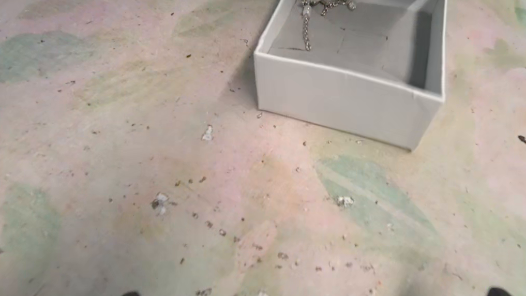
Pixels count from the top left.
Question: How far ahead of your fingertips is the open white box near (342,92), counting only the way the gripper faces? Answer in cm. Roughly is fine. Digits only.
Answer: 6

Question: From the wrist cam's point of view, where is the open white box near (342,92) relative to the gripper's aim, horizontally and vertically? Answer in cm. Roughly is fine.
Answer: 1 to the right / 3 up

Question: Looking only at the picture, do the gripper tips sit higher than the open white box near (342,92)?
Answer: no

